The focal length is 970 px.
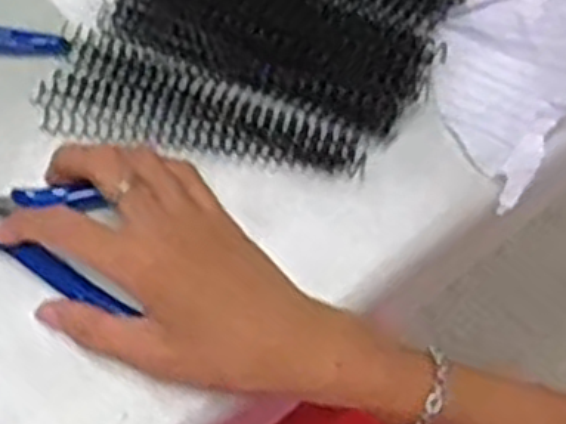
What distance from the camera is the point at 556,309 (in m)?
1.208

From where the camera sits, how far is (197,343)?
0.410 metres

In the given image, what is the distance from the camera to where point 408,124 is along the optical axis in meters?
0.476

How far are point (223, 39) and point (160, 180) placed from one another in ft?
0.265

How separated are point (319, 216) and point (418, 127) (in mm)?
66

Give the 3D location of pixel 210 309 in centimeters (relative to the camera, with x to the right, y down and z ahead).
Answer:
(-3.1, 4.2, 41.1)

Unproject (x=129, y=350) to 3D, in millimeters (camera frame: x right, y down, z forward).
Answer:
(-68, 62, 425)

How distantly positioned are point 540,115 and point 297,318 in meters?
0.152

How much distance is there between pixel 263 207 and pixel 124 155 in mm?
72

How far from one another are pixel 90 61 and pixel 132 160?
2.72 inches

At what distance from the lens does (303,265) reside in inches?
17.93

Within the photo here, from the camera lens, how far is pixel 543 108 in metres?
0.464

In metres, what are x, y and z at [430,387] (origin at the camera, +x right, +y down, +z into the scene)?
(0.064, 0.076, 0.421)

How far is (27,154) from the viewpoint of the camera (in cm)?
46.9

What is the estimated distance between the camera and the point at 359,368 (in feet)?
1.352

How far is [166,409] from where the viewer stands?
44.0 centimetres

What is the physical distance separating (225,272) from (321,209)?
0.065 m

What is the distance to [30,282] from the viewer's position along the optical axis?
457 mm
